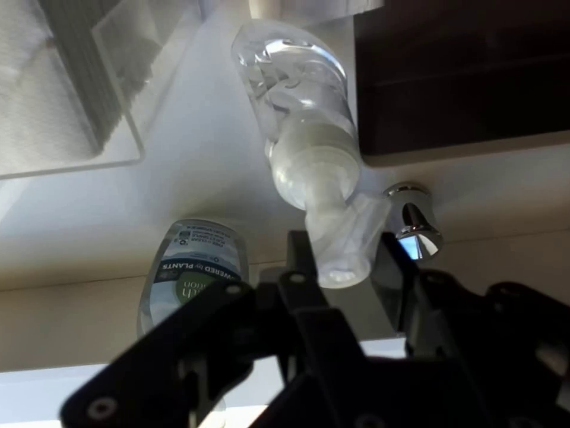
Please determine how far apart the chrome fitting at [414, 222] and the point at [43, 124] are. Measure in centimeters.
28.8 cm
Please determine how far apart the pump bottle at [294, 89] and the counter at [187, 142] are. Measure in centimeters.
14.5 cm
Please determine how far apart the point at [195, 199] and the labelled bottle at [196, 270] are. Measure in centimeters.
7.1 cm
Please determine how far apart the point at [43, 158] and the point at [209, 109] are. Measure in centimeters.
20.0 cm
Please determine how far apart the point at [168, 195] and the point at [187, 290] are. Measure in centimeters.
9.8 cm
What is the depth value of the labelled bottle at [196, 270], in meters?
0.358 m
